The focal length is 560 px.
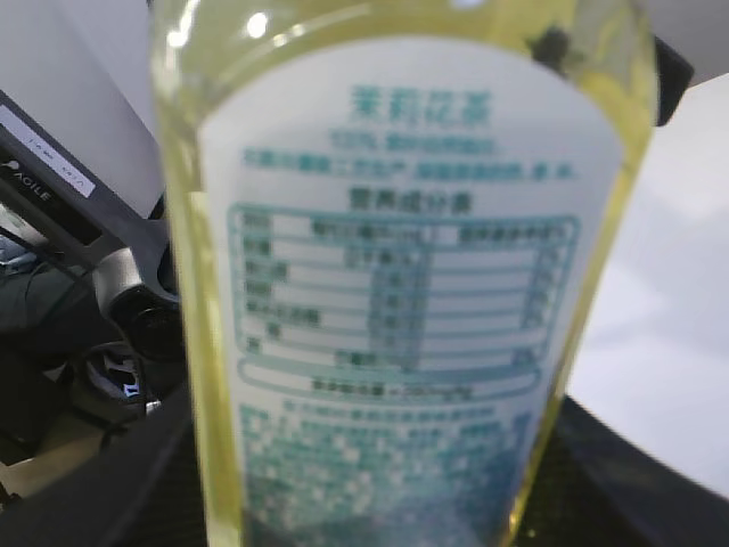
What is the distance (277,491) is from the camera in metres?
0.08

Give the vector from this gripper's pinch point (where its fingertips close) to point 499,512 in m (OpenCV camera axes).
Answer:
(0.021, 0.013, -0.038)

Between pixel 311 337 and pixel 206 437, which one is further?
pixel 206 437

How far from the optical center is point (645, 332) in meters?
0.45

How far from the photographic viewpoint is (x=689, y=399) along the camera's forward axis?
393mm

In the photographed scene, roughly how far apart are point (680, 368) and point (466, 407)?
0.41 m

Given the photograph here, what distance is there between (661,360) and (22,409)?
84.05 inches

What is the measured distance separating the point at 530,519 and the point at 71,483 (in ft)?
0.23

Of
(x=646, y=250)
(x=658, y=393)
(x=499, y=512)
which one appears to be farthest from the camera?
(x=646, y=250)

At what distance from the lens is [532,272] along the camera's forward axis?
0.06 metres

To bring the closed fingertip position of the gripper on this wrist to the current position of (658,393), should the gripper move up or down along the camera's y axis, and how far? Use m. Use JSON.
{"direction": "down", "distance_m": 0.077}

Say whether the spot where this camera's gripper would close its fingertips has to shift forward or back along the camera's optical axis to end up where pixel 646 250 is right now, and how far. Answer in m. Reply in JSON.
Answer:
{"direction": "forward", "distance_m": 0.397}

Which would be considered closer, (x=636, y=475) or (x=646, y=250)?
(x=636, y=475)

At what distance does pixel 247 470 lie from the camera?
7.5 cm

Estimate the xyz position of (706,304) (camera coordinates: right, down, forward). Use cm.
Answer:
(26.8, 4.2, 44.5)

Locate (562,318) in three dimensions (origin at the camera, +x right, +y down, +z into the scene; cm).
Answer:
(2.3, 0.8, 6.7)

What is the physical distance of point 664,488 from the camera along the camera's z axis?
7.2 centimetres

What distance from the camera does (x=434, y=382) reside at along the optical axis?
0.215 feet

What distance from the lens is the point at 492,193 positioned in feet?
0.18

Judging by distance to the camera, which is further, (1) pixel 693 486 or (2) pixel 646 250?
(2) pixel 646 250

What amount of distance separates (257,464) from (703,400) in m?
0.41

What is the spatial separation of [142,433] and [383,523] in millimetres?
38

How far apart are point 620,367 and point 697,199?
0.21 meters

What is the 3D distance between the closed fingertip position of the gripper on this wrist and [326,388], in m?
0.06

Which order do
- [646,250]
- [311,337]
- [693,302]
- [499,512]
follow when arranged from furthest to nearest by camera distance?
[646,250] > [693,302] > [499,512] > [311,337]

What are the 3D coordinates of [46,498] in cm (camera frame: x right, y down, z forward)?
(-3.9, 3.0, 6.9)

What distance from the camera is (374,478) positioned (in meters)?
0.07
